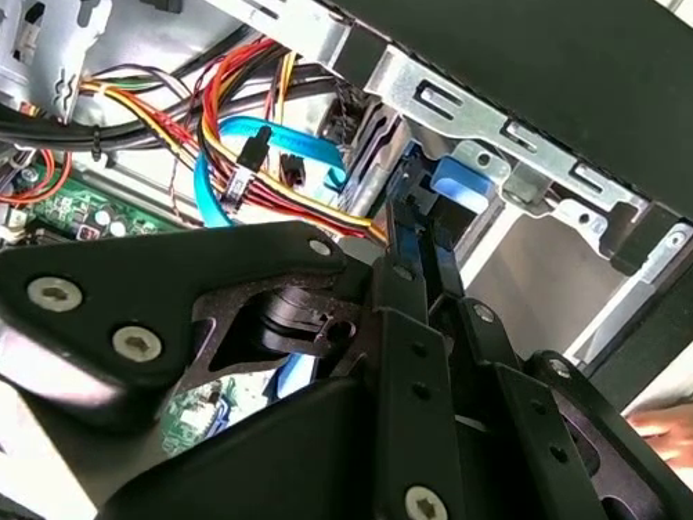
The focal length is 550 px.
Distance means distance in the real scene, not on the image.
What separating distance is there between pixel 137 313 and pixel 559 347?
145 mm

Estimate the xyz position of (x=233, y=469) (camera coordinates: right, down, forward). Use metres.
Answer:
(-0.014, 0.026, 0.067)

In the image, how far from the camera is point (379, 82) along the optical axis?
132mm

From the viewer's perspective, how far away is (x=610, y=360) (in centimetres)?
16.1

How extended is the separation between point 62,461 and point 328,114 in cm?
23.9

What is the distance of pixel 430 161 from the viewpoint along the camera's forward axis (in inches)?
6.21

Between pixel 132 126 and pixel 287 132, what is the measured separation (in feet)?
0.333

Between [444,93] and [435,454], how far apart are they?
90 mm

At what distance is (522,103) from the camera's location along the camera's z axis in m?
0.128

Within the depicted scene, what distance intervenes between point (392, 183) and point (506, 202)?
0.113 feet

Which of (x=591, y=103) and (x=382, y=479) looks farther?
(x=591, y=103)

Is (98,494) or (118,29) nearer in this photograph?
(98,494)

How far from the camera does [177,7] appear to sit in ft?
0.904

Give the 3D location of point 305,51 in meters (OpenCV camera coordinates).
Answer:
(-0.010, -0.048, 0.129)

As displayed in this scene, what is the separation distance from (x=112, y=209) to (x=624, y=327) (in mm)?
263

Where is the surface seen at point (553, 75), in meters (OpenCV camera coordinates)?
(0.048, -0.042, 0.125)

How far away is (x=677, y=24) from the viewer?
0.392ft

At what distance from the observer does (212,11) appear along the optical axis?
0.910 feet

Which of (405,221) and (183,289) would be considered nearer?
(183,289)

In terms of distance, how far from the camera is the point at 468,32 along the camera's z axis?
12.1 cm

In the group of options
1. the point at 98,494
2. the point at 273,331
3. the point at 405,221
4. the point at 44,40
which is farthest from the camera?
the point at 44,40

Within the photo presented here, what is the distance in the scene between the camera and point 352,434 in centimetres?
7.9

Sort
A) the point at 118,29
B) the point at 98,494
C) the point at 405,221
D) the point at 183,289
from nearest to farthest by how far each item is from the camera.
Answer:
the point at 98,494, the point at 183,289, the point at 405,221, the point at 118,29
